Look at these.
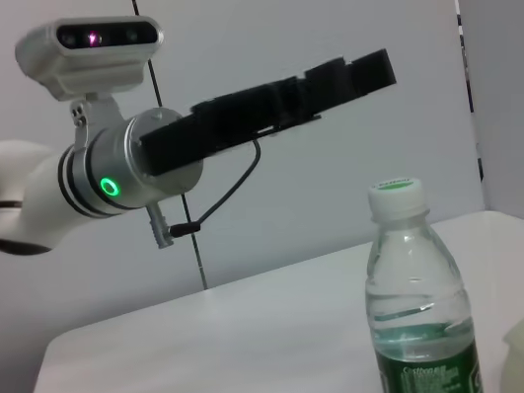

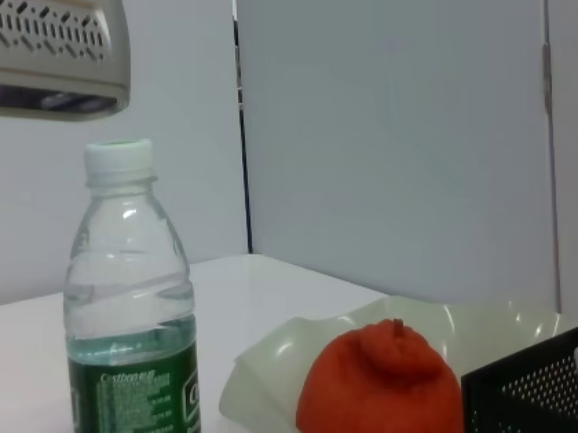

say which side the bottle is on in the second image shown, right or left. Left.
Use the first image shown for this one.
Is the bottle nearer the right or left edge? Right.
